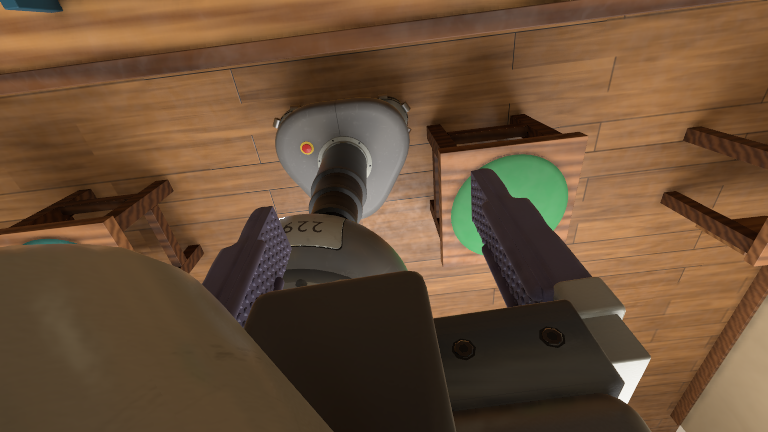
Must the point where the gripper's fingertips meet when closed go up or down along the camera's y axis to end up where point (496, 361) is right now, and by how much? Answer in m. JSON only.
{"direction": "down", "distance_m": 0.030}

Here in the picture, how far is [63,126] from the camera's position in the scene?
1.307m

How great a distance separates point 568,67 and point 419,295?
154.6cm

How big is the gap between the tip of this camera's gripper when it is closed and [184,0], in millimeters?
543

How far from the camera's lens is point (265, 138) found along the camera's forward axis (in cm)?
136.4

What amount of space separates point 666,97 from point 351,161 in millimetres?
1390

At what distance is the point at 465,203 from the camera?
1.053 metres

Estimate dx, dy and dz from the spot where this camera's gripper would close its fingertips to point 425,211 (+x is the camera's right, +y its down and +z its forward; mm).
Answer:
(210, -20, 1415)

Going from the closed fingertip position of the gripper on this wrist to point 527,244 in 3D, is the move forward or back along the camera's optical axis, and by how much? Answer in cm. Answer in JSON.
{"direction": "back", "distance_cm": 5.8}

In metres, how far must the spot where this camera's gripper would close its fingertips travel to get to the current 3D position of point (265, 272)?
0.058

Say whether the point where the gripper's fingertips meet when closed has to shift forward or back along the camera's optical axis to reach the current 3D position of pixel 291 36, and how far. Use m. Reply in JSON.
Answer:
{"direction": "forward", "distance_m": 0.341}

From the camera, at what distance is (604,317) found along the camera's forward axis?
7.6cm

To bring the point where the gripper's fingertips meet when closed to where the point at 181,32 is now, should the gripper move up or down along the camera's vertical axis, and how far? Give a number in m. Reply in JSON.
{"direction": "up", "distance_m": 0.286}

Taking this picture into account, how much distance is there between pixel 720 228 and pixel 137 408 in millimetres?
1922

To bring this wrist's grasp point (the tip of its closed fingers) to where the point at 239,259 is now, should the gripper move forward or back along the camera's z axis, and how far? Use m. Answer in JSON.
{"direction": "back", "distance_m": 0.037}

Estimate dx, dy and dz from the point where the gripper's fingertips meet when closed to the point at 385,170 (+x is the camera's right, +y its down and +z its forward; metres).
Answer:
(0.010, -0.167, 1.023)

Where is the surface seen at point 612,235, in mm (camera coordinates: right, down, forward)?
(1219, 104, 1691)

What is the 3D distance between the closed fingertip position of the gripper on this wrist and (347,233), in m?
0.306

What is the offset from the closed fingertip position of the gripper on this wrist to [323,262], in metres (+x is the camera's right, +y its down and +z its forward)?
(-0.076, 0.064, 0.263)

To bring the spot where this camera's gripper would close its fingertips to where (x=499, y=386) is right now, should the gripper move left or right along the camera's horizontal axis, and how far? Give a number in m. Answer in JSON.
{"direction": "right", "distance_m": 0.026}
